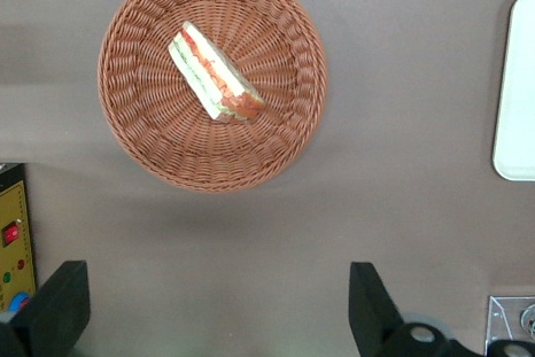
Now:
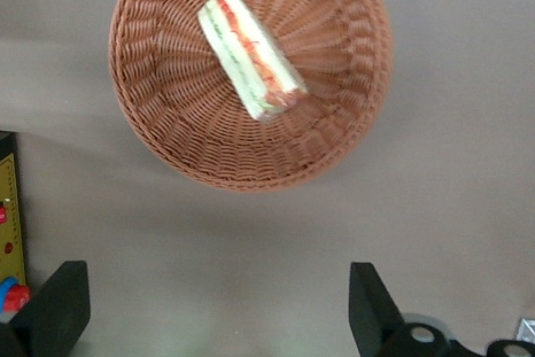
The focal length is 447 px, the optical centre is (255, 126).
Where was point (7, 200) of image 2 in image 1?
[19, 220]
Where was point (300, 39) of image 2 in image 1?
[253, 60]
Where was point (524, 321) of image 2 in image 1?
[492, 299]
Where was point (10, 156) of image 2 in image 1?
[21, 183]
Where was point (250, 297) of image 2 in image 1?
[240, 298]
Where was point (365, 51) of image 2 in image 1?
[306, 63]
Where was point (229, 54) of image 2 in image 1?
[192, 73]
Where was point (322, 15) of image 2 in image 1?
[269, 39]
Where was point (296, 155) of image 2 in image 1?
[261, 157]
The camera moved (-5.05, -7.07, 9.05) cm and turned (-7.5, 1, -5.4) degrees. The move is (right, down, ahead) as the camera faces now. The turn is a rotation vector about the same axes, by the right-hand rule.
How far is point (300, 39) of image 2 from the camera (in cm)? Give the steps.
Match in image 1: (253, 60)
Lens distortion: small
Without the rotation = (253, 60) rotated by (7.5, -1, 5.4) degrees = (254, -2)
Parallax in x = 254 - 300 = -46 px
Pixels from centre = 254 - 255 = -1 px
Depth = (focal length × move right - pixels from centre × move ahead) / parallax = (447 × (-5.05) - (-1) × 9.05) / (-46) = (-2257.35 - (-9.05)) / (-46) = -2248.3 / (-46) = 48.9 cm
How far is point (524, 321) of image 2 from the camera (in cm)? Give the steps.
Match in image 1: (492, 299)
Lens distortion: small
Without the rotation = (492, 299) rotated by (7.5, -1, 5.4) degrees = (458, 253)
Parallax in y = 253 - 321 = -68 px
Pixels from centre = 253 - 126 = 127 px
Depth = (focal length × move down - pixels from centre × move ahead) / parallax = (447 × (-7.07) - 127 × 9.05) / (-68) = (-3160.29 - 1149.35) / (-68) = -4309.64 / (-68) = 63.4 cm
